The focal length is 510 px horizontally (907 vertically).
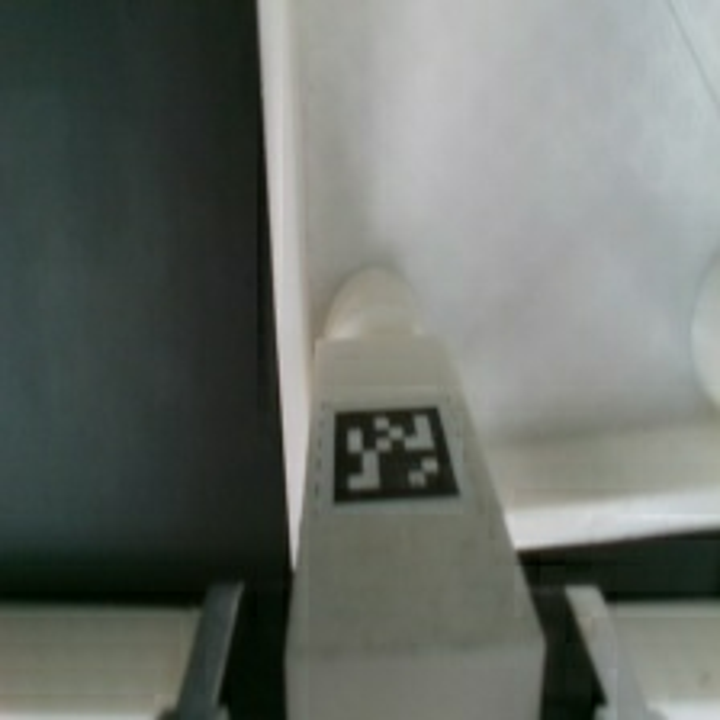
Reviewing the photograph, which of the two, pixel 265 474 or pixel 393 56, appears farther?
pixel 265 474

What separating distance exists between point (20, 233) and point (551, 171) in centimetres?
15.6

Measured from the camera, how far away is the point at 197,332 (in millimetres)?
156

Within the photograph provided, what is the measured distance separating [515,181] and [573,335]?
3.4cm

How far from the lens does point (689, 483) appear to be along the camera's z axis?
0.148 metres

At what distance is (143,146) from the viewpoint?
0.476 ft

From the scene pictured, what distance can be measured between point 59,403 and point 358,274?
9.5cm

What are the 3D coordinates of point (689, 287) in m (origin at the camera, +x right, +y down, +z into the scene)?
(0.101, -0.012, 0.159)

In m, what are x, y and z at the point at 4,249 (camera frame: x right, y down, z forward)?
(-0.105, -0.017, 0.149)

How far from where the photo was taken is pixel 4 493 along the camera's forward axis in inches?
6.41

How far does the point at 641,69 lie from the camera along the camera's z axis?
146 millimetres

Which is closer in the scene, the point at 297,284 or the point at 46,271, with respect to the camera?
the point at 297,284

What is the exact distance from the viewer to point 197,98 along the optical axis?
14.3cm

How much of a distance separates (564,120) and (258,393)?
10.3 cm

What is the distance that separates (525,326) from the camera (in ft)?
0.520

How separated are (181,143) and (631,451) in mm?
145

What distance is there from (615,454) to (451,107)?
0.260ft

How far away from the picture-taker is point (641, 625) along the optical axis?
17.6cm

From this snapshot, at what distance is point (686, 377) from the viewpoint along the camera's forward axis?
16.4 cm

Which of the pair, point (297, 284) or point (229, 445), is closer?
point (297, 284)

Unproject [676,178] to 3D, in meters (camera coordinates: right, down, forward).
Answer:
(0.093, -0.030, 0.153)
